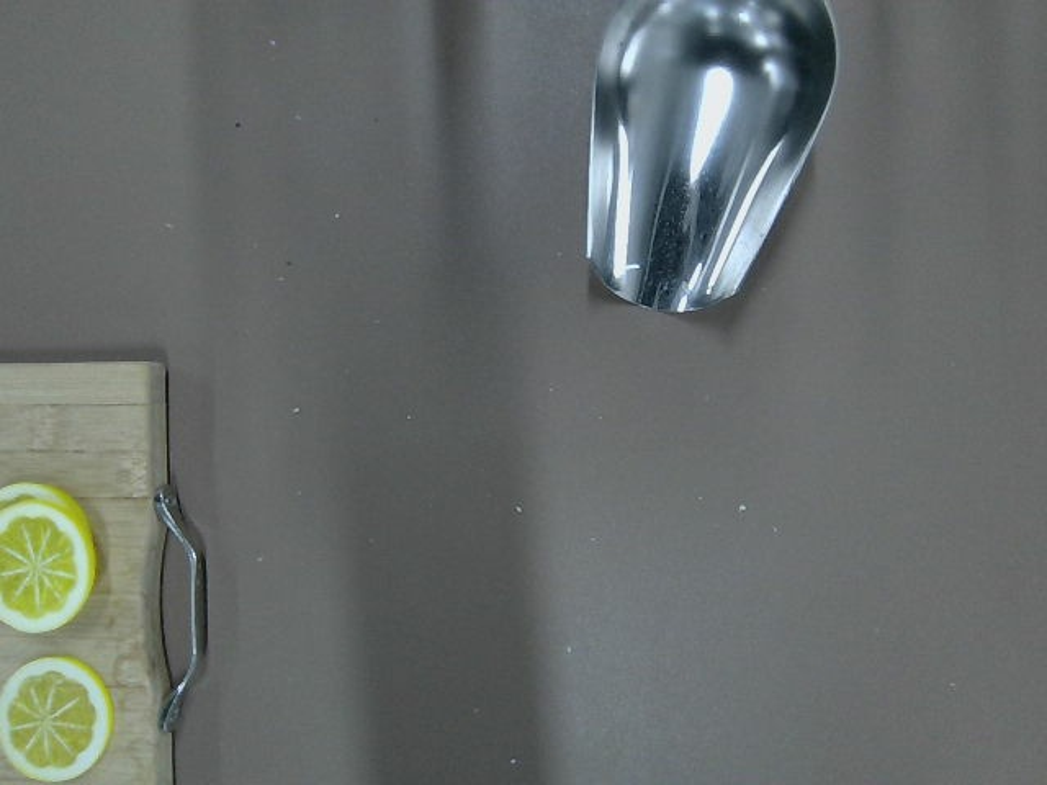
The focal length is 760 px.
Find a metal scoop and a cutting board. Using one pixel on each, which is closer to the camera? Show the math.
Metal scoop: at (714, 89), depth ≈ 32.4 cm
Cutting board: at (82, 424), depth ≈ 36.3 cm
Depths: 32.4 < 36.3
Answer: metal scoop
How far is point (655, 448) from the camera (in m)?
0.35
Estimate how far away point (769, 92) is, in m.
0.32
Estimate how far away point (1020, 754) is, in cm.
33.9
